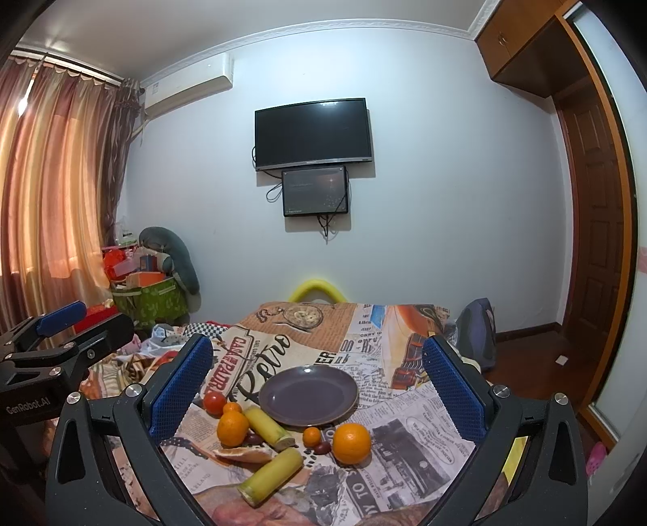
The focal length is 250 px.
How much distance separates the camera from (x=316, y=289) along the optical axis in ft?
5.237

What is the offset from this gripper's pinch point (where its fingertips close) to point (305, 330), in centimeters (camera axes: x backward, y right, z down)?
(-61.9, -3.1, 15.4)

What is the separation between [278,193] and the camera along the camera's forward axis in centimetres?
155.0

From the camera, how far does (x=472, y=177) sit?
134.6 centimetres

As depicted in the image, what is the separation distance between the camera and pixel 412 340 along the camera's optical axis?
622 millimetres

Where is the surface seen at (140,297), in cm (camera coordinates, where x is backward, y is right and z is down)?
(-131.2, -112.7, 18.8)

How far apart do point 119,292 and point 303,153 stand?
5.048ft

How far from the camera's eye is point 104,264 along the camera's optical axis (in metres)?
1.330

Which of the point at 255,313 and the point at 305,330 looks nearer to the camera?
the point at 305,330

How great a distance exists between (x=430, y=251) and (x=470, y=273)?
35.0 cm

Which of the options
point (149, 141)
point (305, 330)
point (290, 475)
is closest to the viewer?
point (290, 475)

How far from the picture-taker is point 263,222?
159.4 cm

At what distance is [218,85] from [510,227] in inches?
93.36

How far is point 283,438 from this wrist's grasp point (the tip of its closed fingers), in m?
0.296

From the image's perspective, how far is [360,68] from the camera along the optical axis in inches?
51.51

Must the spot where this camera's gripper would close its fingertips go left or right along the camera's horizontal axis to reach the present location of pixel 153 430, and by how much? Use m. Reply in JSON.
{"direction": "left", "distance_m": 0.056}

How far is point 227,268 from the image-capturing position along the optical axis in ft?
5.515

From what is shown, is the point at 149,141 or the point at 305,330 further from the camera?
the point at 149,141

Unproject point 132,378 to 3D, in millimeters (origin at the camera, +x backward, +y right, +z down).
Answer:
(-539, -544, 326)

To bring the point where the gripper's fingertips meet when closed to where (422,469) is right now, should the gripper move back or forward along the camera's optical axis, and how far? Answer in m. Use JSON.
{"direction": "forward", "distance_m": 0.116}

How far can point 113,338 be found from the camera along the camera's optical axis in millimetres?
103

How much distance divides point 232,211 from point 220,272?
1.445 feet

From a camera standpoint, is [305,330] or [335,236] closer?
[305,330]

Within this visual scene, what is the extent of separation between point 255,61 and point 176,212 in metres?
1.329

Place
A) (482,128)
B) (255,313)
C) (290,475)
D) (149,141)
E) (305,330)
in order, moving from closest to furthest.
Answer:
1. (290,475)
2. (305,330)
3. (255,313)
4. (482,128)
5. (149,141)

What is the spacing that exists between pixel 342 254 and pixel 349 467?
4.400ft

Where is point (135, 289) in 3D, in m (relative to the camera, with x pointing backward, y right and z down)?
(-1.311, -1.169, 0.140)
